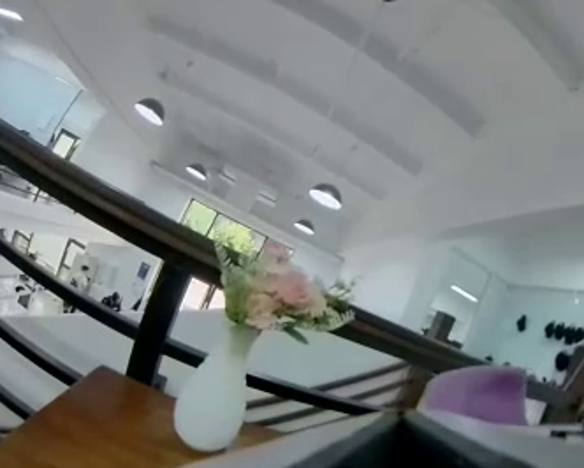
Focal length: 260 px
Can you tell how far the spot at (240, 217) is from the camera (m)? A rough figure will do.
Approximately 6.6 m
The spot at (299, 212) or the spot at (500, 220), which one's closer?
The spot at (500, 220)
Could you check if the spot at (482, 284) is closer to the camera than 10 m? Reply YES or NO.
YES
